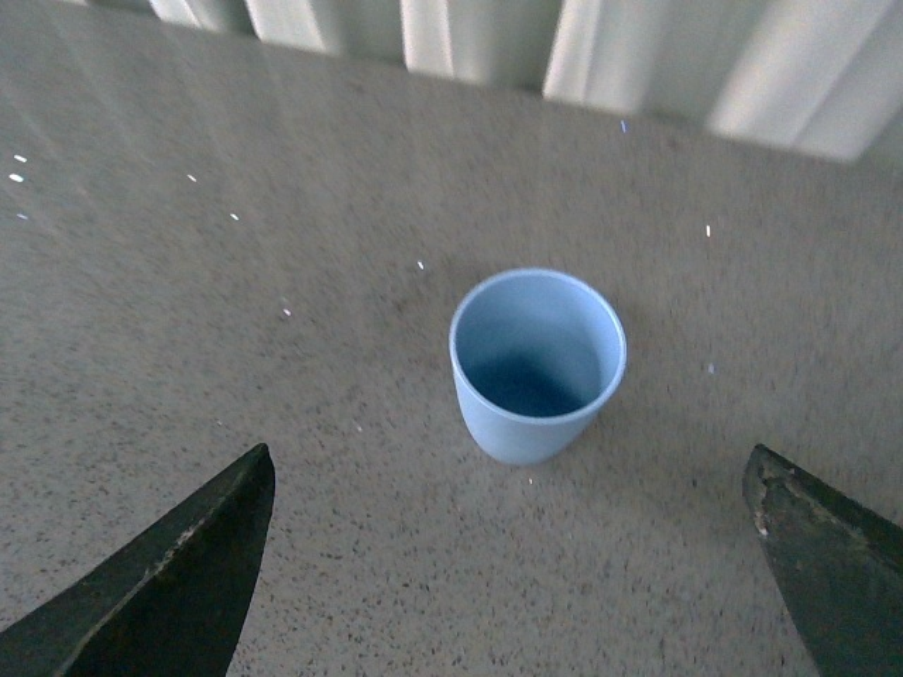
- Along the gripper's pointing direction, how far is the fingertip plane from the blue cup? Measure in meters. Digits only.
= 0.193
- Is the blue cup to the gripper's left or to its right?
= right
